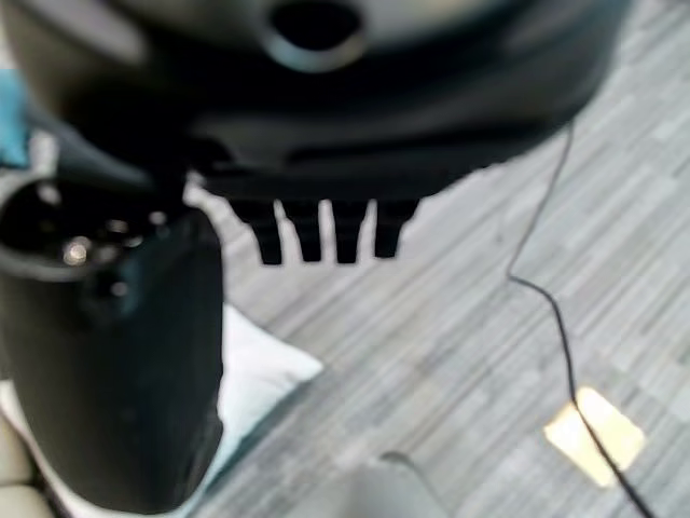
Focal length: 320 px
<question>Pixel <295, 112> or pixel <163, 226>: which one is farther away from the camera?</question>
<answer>pixel <163, 226></answer>
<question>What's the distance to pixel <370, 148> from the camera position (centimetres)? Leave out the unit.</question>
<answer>5</answer>
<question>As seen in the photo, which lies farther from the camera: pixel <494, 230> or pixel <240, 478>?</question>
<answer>pixel <494, 230></answer>
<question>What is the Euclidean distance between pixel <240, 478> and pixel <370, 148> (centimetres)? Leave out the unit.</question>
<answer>66</answer>
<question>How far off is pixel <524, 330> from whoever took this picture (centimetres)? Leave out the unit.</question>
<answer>64</answer>
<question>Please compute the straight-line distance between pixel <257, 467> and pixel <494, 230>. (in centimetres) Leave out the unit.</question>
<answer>67</answer>
